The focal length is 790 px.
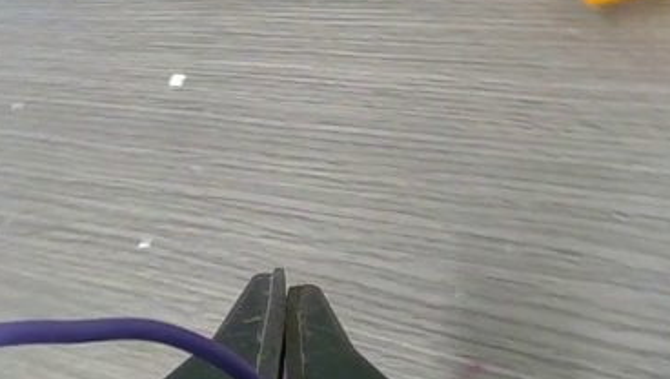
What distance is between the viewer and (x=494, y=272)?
230 mm

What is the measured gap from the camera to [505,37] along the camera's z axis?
0.807 ft

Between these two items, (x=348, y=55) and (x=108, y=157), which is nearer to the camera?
(x=348, y=55)

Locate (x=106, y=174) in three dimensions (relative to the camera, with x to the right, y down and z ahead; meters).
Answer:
(-0.088, -0.006, 0.297)

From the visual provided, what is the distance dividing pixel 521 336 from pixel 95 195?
6.54 inches

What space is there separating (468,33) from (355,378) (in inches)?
6.92

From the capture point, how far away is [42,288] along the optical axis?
0.972 ft

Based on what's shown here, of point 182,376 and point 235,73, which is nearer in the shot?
point 182,376

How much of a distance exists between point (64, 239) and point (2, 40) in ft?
0.334

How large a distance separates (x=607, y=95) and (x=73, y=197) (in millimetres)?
195

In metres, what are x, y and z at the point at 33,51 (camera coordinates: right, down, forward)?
(-0.128, -0.058, 0.329)

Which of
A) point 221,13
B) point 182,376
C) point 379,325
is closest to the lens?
point 182,376

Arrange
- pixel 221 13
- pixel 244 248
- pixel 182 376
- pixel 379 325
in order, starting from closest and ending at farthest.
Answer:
pixel 182 376, pixel 379 325, pixel 244 248, pixel 221 13

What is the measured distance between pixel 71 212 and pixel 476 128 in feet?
0.517

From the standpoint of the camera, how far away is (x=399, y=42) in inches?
10.24

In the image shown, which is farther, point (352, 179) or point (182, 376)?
point (352, 179)

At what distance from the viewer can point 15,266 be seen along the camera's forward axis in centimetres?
30.4

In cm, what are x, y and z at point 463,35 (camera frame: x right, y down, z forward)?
(4.0, -4.8, 25.2)

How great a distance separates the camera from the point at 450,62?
251 millimetres

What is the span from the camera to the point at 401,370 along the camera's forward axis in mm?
233

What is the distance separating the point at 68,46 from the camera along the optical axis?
0.321 metres

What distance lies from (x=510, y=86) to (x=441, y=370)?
0.087 meters

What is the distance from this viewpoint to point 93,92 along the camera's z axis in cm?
30.9
